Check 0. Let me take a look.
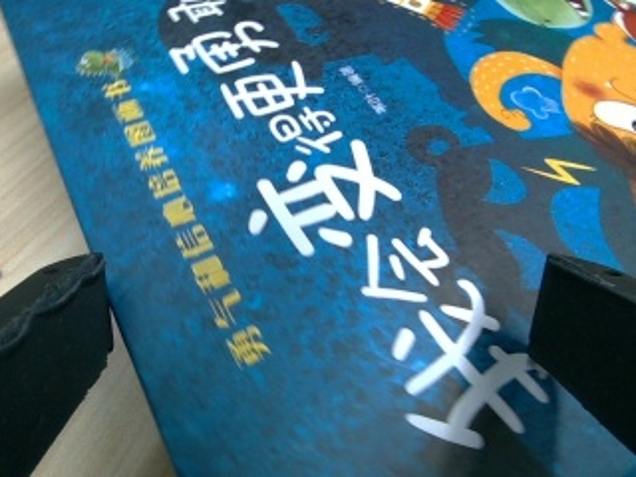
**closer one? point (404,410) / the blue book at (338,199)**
point (404,410)

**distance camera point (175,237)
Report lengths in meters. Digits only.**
0.096

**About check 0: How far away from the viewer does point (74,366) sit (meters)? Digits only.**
0.070

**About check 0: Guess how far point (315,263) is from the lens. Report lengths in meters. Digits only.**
0.099

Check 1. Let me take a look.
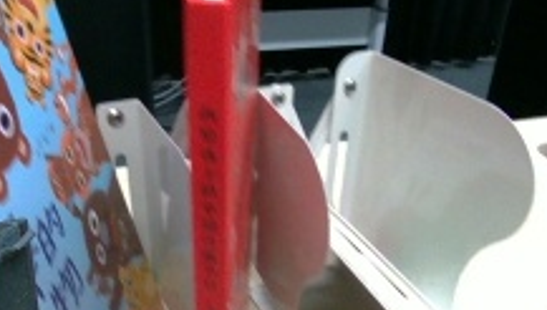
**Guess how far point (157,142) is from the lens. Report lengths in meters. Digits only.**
0.293

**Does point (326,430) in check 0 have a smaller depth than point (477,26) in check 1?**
Yep.

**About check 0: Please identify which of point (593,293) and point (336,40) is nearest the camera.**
point (593,293)

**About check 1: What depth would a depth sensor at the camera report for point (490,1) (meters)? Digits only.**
2.830

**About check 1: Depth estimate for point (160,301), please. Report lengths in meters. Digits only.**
0.353

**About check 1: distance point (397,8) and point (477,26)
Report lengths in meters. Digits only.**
0.499

